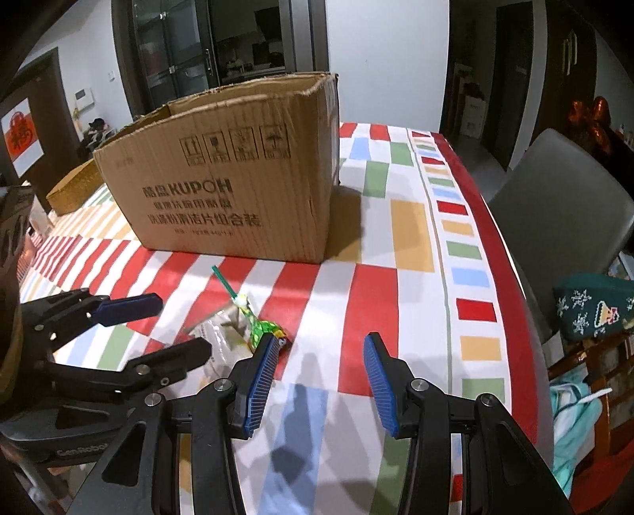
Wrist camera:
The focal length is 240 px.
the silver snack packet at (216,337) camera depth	6.1 inches
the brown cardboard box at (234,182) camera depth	6.3 inches
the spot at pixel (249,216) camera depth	7.3 inches
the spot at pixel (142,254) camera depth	10.1 inches
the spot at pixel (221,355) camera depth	5.8 inches
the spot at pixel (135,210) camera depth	7.8 inches
